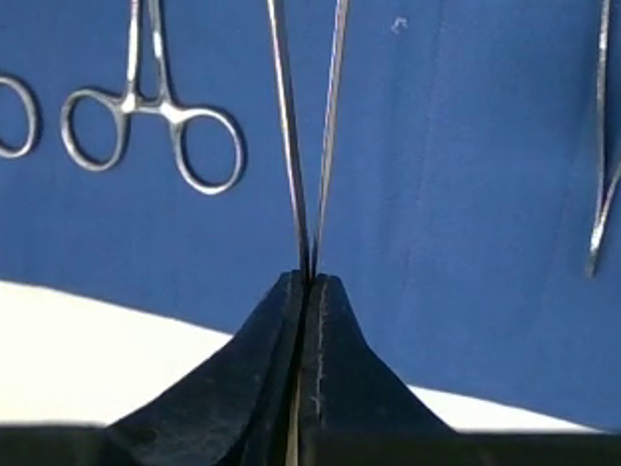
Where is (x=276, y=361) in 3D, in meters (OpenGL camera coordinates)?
(-0.004, -0.016, -0.101)

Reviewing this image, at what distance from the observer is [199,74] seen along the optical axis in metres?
0.238

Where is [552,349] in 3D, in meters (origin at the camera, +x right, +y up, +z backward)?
(0.074, -0.036, -0.236)

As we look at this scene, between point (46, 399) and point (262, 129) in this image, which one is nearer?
point (262, 129)

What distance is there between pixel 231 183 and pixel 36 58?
7.7cm

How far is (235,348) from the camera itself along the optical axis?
0.107m

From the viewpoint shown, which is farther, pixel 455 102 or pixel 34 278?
pixel 34 278

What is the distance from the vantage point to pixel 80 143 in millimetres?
264

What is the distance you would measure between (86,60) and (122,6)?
0.91 inches

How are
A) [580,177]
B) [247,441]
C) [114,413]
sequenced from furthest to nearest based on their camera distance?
[114,413], [580,177], [247,441]

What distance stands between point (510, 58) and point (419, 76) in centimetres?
2.5

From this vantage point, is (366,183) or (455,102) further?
(366,183)

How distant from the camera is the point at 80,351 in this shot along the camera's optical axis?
309mm

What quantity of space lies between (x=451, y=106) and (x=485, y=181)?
0.024 metres

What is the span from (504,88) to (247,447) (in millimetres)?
158

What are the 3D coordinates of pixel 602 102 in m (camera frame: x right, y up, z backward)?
(0.076, 0.034, -0.199)

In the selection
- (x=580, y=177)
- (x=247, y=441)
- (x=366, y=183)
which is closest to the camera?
(x=247, y=441)

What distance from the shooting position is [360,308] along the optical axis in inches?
10.00

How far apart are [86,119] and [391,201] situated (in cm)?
10.6

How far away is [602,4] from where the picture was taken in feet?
0.626

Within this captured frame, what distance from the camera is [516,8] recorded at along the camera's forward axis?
0.198 m

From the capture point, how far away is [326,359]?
101 millimetres

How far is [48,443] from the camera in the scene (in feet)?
0.113
